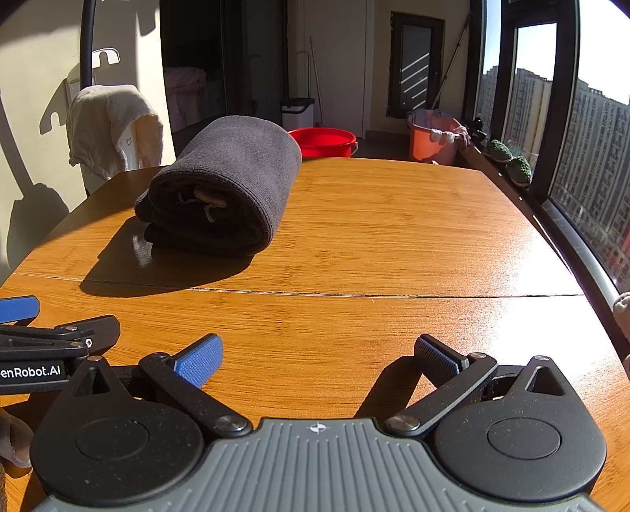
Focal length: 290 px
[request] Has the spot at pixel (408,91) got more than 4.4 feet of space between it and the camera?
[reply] yep
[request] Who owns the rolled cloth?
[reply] The photo can't tell me who owns it.
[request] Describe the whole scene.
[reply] A rolled dark grey cloth lies on a wooden table in a sunlit room, with the black and grey jaws of a gripper in the foreground and part of another device at the left. Behind the table are a red basin, an orange-red bucket and a doorway, and a light-coloured cloth hangs at the left. Tall buildings can be seen through the windows on the right.
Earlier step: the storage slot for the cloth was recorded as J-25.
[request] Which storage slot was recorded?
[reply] Slot J-25.
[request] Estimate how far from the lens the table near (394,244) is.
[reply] 0.8 feet
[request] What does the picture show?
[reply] It shows a gripper facing a wooden table with a rolled dark grey cloth on it, in a sunny room with large windows.
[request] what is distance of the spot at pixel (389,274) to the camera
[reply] 0.7 feet
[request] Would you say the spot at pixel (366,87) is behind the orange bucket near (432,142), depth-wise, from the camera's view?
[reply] yep
